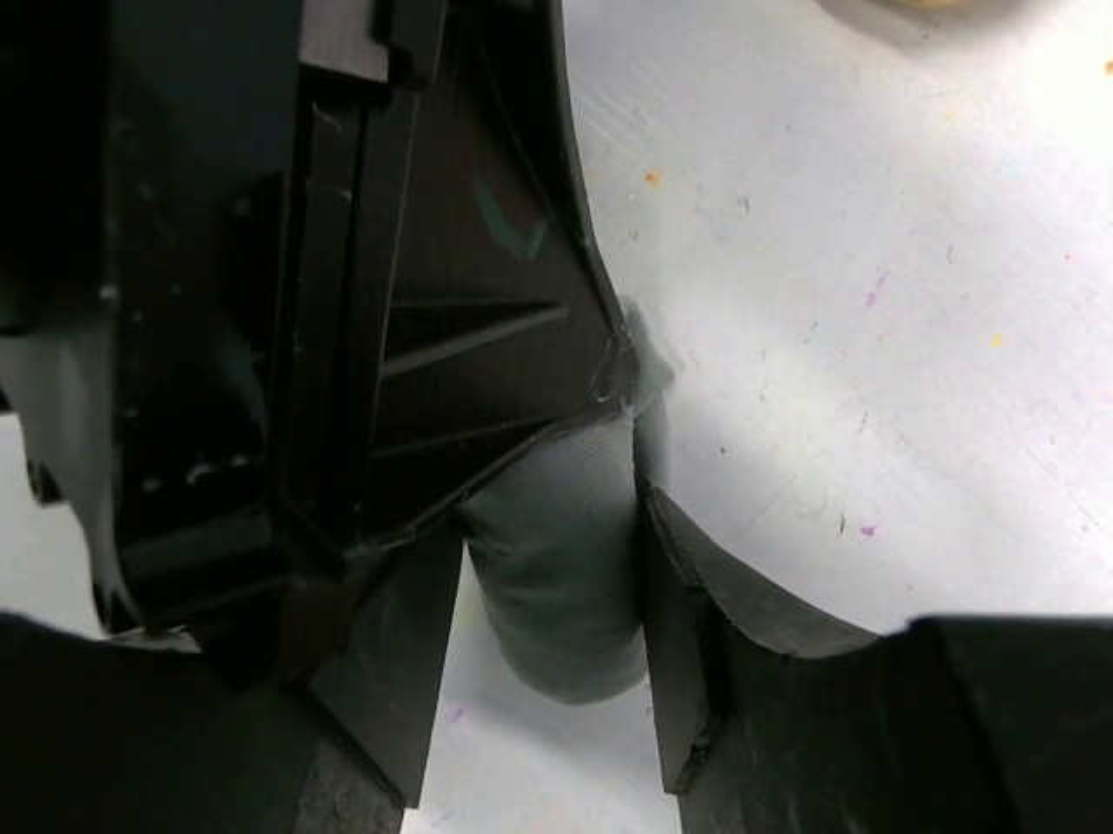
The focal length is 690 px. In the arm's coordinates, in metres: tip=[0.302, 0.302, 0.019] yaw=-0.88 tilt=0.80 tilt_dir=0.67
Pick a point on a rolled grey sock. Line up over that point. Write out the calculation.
Rolled grey sock: pixel (560, 608)
Where the gripper would land: (546, 498)
Gap right in the picture ≈ 0.003 m
Gap up in the picture ≈ -0.018 m
Picture right, in the arm's axes = (cos(yaw), sin(yaw)) = (cos(-0.88), sin(-0.88)) = (0.637, -0.771)
Picture up, in the arm's axes = (-sin(yaw), cos(yaw)) = (0.771, 0.637)
Move = gap right × picture right + gap up × picture up = 0.003 × (0.637, -0.771) + (-0.018) × (0.771, 0.637) = (-0.012, -0.014) m
New position = tip + move = (0.302, 0.302) + (-0.012, -0.014) = (0.290, 0.288) m
Length of the move = √((-0.012)² + (-0.014)²) = 0.018 m
Already lined up (within 0.02 m)? 0.018 < 0.02, so yes
